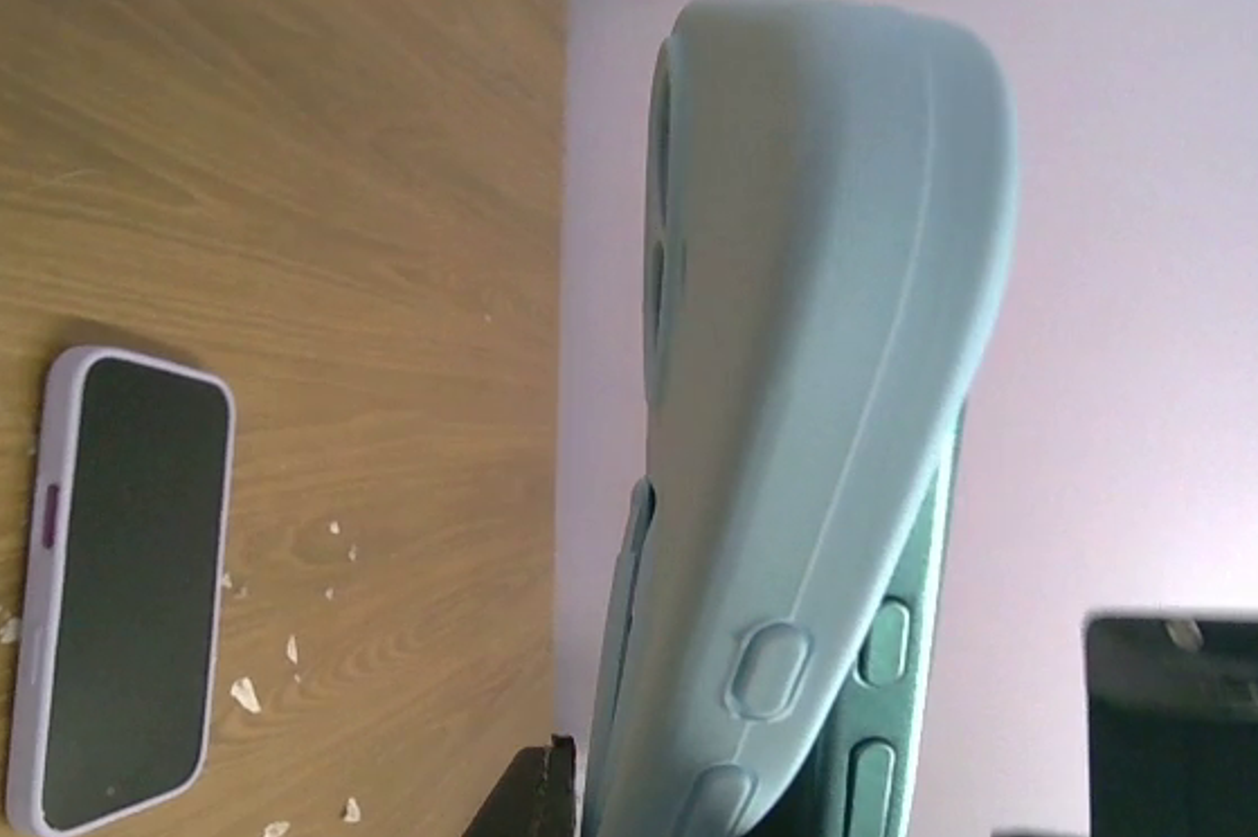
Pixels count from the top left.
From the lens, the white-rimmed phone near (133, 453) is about 11.1 inches away.
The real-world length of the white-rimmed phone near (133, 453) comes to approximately 5.9 inches.
